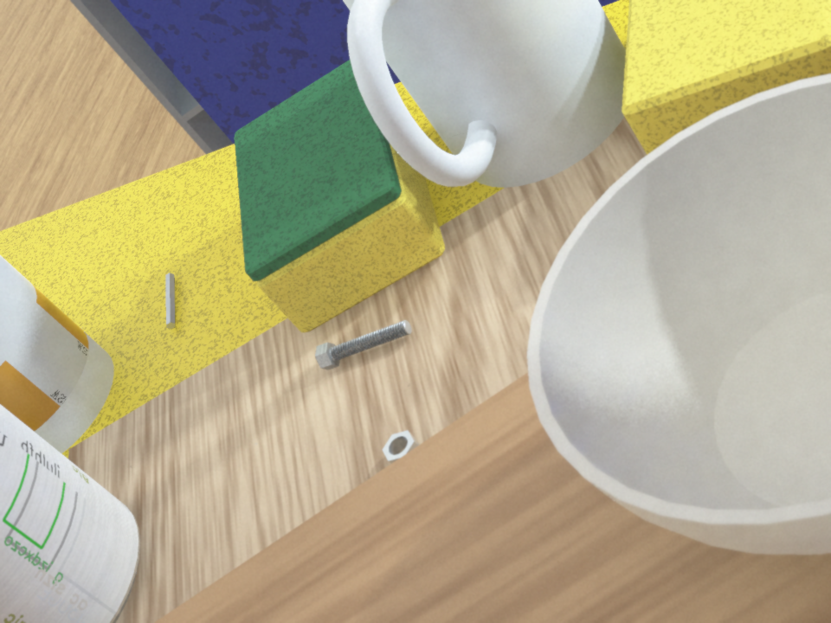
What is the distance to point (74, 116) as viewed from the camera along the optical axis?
2.971 meters

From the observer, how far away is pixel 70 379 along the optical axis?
1.563 feet

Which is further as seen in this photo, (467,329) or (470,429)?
(467,329)

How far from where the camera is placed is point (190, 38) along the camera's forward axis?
95.9cm

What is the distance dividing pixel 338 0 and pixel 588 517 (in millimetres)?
662

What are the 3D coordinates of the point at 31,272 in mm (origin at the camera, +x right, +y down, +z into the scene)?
(-178, -18, 593)

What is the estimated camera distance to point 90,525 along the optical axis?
15.56 inches

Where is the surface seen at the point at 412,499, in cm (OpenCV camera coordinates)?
(-0.1, 5.1, 35.0)

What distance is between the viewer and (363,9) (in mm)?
370

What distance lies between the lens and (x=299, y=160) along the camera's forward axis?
17.84 inches

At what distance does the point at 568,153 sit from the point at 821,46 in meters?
0.101

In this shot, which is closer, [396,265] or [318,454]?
[318,454]

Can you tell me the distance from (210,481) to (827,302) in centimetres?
21.0

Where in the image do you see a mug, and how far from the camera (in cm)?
(490, 83), 40.4 cm

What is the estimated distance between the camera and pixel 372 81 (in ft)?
1.215

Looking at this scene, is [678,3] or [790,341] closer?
[790,341]

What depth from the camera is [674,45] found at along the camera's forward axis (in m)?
0.379

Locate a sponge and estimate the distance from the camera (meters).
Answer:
[329, 203], 0.425 meters

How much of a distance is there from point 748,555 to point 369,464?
5.36 inches
